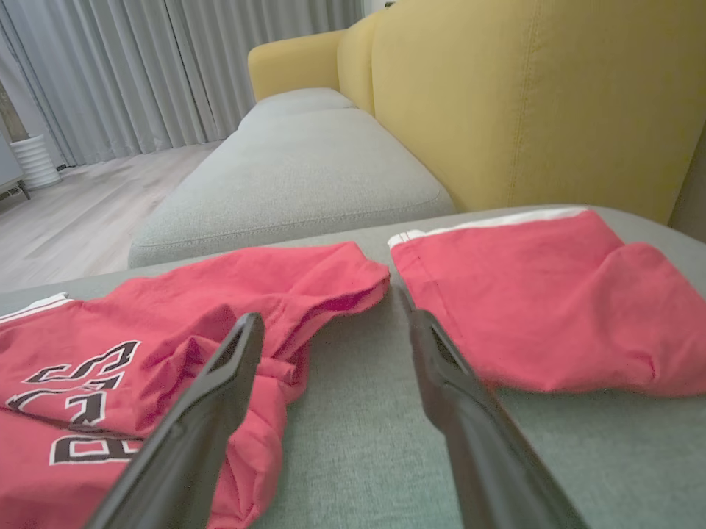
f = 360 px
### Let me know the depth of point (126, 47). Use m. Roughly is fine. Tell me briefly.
The camera is separated from point (126, 47) by 3.01 metres.

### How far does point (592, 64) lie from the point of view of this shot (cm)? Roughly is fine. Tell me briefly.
From the lens, point (592, 64) is about 47 centimetres away.

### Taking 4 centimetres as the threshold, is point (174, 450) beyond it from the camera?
yes

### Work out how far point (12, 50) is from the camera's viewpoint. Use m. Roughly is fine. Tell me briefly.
The z-distance from the camera to point (12, 50) is 2.84 metres.

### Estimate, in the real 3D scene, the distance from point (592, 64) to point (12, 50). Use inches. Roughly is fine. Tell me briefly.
The actual distance between point (592, 64) and point (12, 50) is close to 165 inches.

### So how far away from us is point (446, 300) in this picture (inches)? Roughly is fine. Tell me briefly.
The distance between the lens and point (446, 300) is 9 inches.

